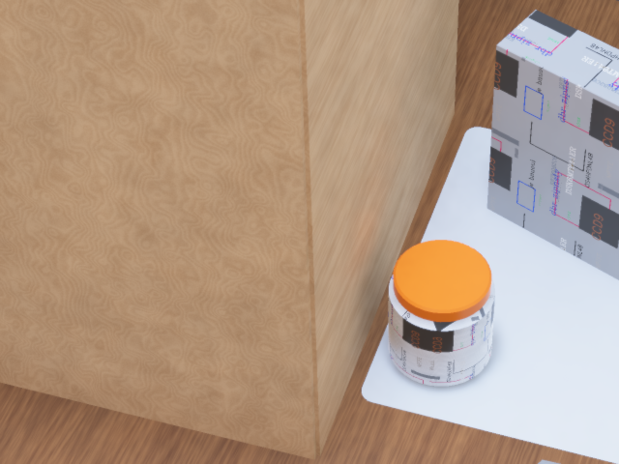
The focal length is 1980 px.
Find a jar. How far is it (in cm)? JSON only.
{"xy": [441, 312], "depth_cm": 160.0}
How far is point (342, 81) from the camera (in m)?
1.420
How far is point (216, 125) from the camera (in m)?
1.371
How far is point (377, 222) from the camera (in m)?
1.651
